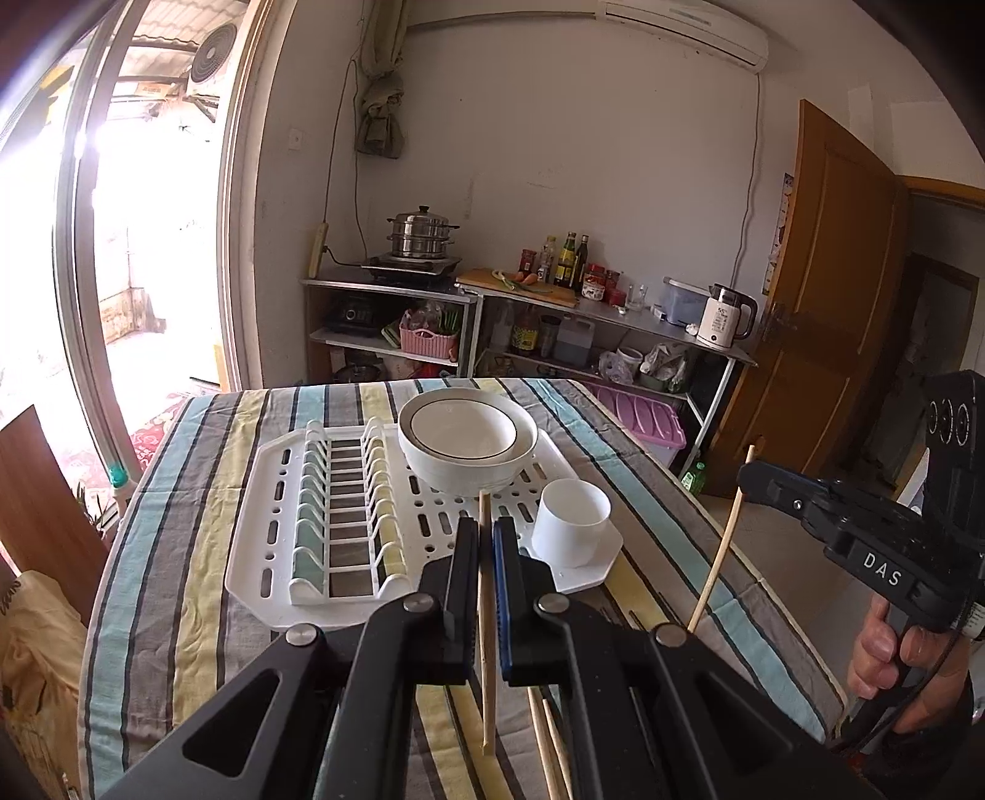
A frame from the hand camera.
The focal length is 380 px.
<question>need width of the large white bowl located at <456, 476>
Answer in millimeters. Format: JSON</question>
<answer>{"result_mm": 147}</answer>
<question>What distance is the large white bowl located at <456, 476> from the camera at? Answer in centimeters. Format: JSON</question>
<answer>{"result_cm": 36.9}</answer>
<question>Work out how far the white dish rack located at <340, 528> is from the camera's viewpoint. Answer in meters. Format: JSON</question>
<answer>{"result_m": 0.357}</answer>
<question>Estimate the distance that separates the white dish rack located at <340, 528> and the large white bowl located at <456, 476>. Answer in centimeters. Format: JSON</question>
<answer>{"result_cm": 13.2}</answer>
